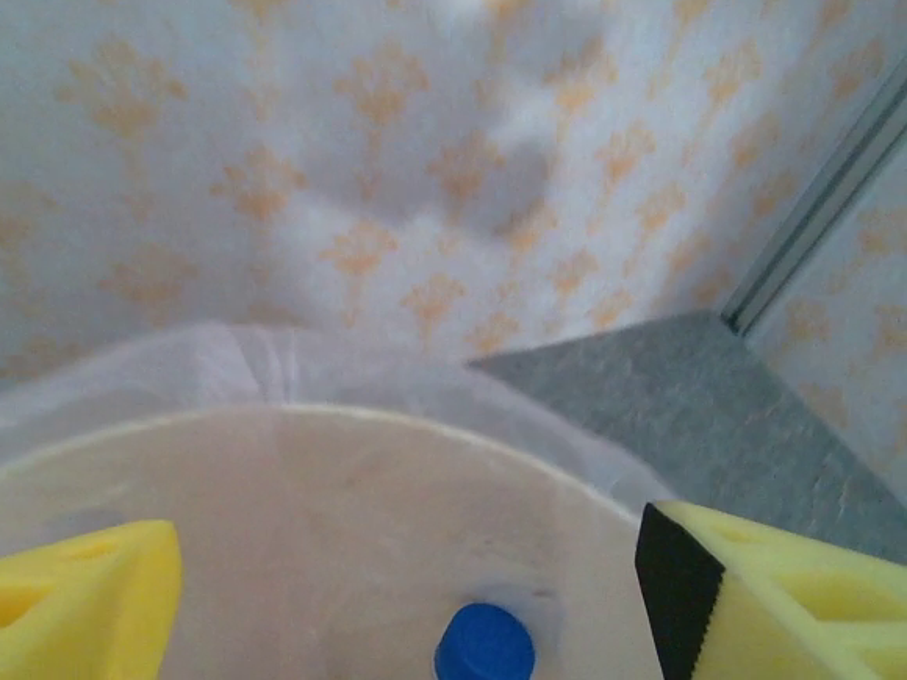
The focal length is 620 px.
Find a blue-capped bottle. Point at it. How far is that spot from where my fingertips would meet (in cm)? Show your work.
Where the fingertips would meet: at (406, 533), depth ≈ 9.4 cm
Blue-capped bottle: at (485, 646), depth ≈ 19.9 cm
Forward = object depth - fingertip depth = 19.9 - 9.4 = 10.5 cm
Right of the fingertips ≈ 2.7 cm
Down from the fingertips ≈ 7.6 cm
Total distance = √(forward² + right² + down²) = √(10.5² + 2.7² + 7.6²) = 13.2 cm
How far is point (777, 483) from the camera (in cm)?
54.7
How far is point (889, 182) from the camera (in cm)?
57.1
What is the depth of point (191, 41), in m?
0.30
